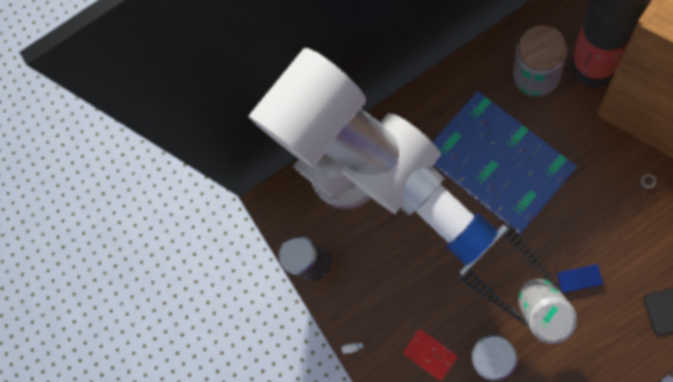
Q1. Let me check the distance from the point at (314, 120) to the point at (485, 170). (Unit: inches)
A1. 20.5 inches

Q2. Is the jar near (546, 311) nearer to the camera than the card near (430, 355), or the other way round?
A2. the jar

Q3. Estimate the distance between the camera and the point at (78, 191). (Unit: inches)
A3. 89.6 inches

